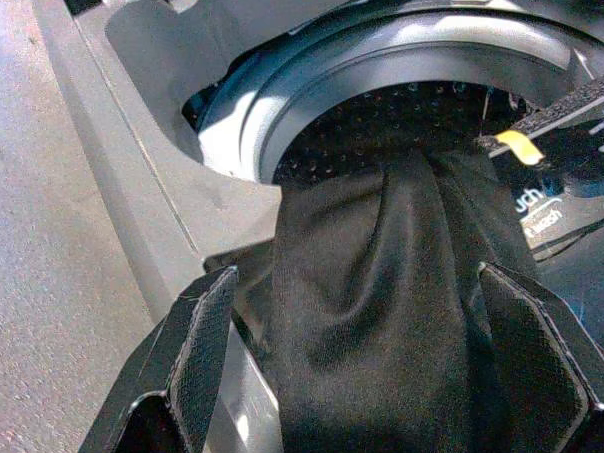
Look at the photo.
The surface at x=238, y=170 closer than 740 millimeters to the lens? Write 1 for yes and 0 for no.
1
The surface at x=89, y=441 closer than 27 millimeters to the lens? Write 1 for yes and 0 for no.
0
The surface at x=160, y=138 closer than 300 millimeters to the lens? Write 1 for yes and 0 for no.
1
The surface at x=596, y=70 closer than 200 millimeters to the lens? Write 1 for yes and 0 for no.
0
